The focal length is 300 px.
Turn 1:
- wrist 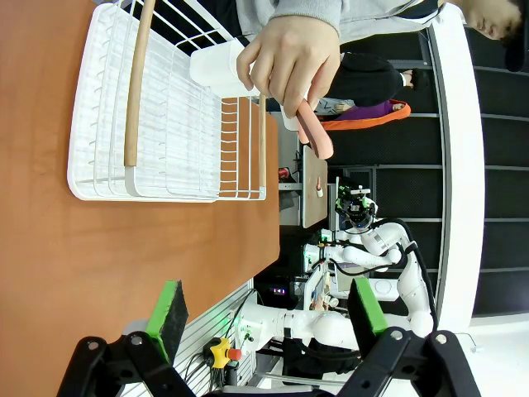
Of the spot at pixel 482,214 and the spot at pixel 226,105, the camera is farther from the spot at pixel 482,214.
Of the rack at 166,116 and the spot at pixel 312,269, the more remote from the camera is the spot at pixel 312,269.
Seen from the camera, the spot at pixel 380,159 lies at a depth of 4.50 m.
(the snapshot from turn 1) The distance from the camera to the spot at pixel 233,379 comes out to 0.87 m.
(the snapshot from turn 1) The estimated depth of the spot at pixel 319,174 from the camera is 2.76 m.
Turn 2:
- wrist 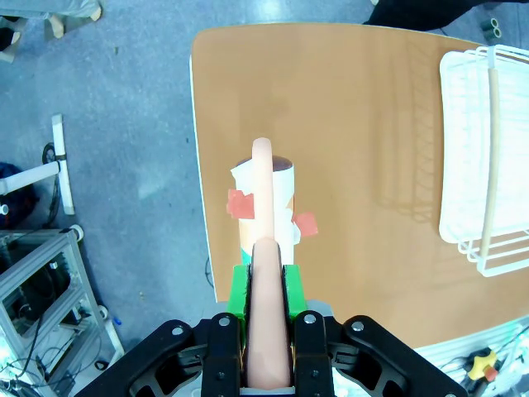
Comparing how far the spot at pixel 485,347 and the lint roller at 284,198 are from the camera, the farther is the spot at pixel 485,347.
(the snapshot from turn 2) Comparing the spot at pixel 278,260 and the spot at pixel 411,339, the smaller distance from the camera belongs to the spot at pixel 278,260.
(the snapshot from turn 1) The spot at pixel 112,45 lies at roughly 0.40 m from the camera.
